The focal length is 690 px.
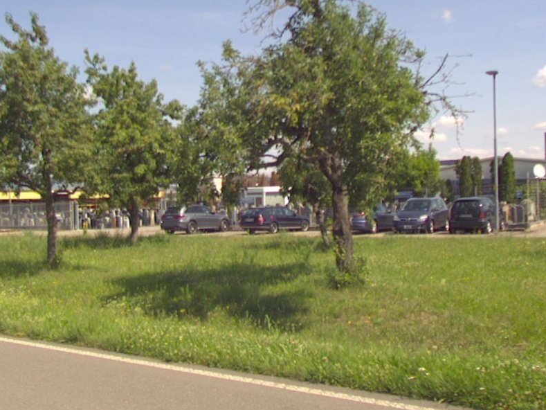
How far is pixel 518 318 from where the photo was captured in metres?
9.30

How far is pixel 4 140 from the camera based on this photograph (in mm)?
14427

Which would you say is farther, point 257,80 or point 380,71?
point 257,80

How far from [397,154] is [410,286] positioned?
3.48 m

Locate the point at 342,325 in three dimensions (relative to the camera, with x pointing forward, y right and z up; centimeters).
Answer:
(992, 97, -166)

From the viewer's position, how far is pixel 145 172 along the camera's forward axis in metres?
21.4

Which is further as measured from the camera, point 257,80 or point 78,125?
point 78,125

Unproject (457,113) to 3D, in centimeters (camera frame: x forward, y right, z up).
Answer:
(1093, 280, 136)

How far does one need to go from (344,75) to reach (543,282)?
4774 millimetres

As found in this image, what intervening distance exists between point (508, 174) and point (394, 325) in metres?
46.5

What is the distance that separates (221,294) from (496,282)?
15.2 feet

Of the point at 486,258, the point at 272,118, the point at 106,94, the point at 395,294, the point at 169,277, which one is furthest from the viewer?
the point at 106,94

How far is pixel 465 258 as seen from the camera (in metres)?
16.4

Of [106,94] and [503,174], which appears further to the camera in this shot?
[503,174]

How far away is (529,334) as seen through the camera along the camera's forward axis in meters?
8.76

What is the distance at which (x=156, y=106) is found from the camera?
23127mm

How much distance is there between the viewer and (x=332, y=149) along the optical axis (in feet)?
36.1

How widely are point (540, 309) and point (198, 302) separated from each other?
5.29 m

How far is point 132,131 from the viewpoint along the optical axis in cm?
2125

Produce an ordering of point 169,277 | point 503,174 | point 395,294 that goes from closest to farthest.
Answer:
point 395,294 → point 169,277 → point 503,174

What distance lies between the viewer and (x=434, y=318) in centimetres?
959

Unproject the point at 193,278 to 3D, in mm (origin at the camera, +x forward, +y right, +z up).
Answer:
(13514, -1584, -1416)

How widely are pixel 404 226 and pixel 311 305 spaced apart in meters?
21.2
